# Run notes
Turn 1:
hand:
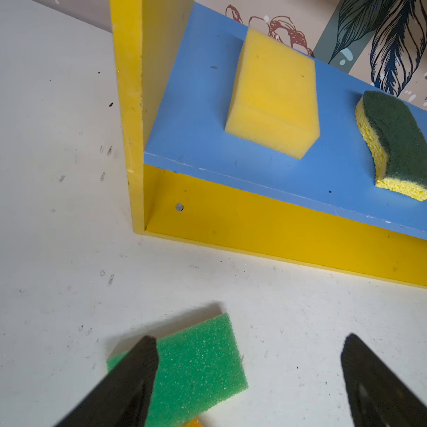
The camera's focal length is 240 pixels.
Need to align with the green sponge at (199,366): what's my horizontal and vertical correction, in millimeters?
left 44 mm, then down 141 mm

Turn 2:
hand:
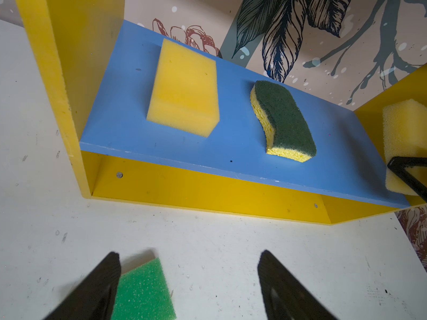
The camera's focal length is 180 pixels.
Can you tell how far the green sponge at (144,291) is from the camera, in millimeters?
223 mm

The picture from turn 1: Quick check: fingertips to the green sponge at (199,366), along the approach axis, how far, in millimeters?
81 mm

